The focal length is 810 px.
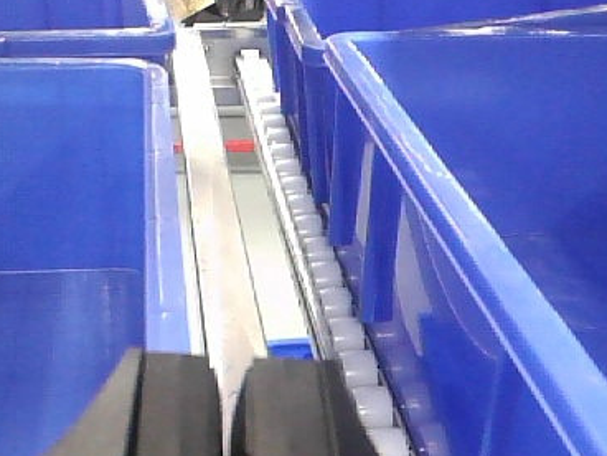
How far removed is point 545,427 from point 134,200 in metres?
0.330

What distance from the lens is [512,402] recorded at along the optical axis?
321 mm

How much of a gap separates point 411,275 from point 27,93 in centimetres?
26.2

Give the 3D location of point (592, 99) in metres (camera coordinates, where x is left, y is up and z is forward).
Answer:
(-0.211, 0.094, 0.632)

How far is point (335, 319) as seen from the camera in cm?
56.8

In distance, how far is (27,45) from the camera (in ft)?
1.711

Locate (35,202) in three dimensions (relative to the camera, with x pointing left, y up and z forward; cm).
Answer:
(18.1, 1.7, 53.4)

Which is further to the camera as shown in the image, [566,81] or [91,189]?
[566,81]

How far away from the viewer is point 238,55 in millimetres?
1019

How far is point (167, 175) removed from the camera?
1.272 ft

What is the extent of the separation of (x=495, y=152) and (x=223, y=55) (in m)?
0.481

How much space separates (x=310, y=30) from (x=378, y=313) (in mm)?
229

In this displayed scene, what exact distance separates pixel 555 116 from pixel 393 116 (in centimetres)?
23.1

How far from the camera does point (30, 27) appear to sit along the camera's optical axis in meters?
0.927

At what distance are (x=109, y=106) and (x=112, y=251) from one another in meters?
0.107

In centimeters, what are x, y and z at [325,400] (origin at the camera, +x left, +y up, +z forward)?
(-0.3, -2.2, 10.5)

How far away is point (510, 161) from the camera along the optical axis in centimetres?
64.6

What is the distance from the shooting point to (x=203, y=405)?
0.340 feet

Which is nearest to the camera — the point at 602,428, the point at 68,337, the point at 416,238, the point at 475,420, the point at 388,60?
the point at 602,428

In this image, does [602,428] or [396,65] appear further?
[396,65]

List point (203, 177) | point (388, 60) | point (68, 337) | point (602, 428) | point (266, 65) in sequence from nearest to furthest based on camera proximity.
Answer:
point (602, 428) → point (68, 337) → point (388, 60) → point (203, 177) → point (266, 65)

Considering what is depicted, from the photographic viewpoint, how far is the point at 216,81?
3.358 feet

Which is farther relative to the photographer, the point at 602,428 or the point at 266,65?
the point at 266,65
